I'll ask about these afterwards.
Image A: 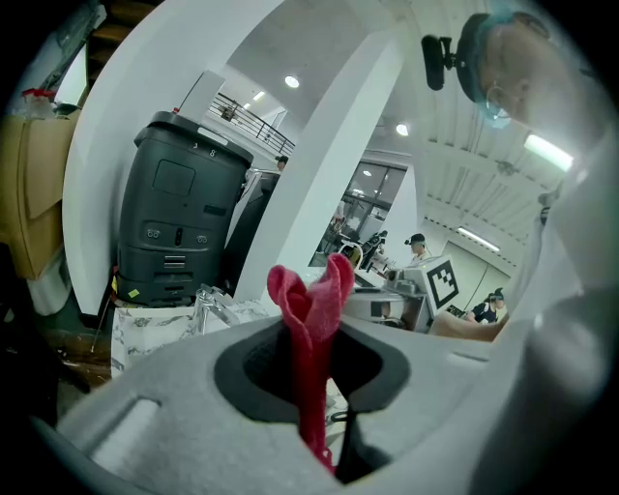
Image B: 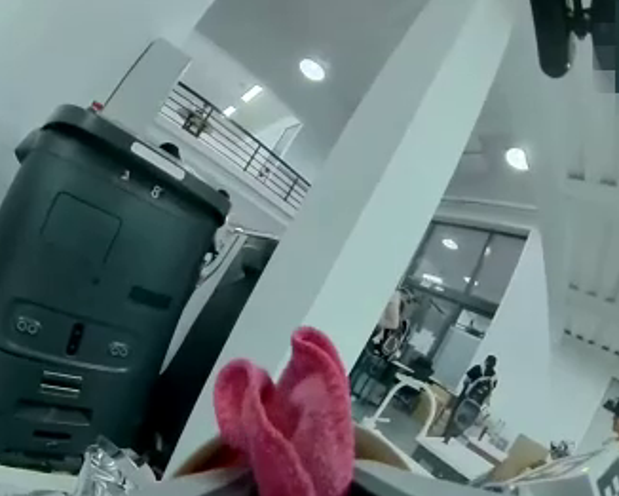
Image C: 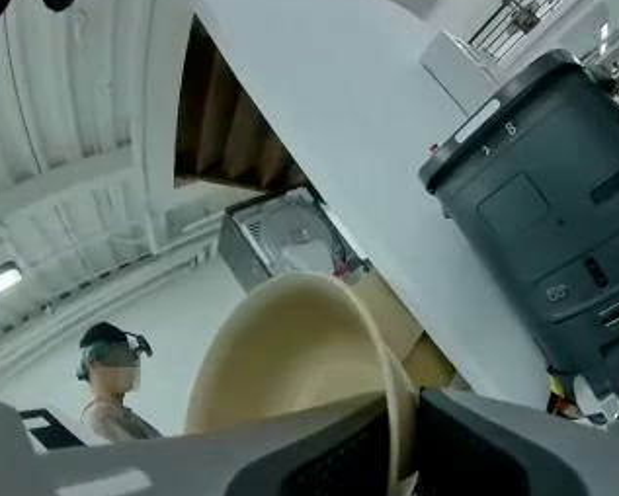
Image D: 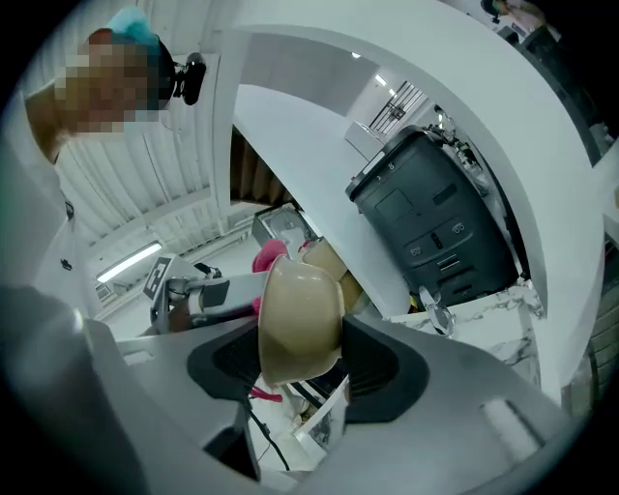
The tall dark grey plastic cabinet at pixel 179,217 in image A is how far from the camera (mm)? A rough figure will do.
511 mm, roughly.

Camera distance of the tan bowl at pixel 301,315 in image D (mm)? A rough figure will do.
It's roughly 78 mm from the lens.

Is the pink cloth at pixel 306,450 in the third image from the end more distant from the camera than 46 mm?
Yes

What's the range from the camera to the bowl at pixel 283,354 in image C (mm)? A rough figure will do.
Roughly 145 mm.

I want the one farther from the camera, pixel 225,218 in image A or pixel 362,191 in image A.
Pixel 362,191 in image A.

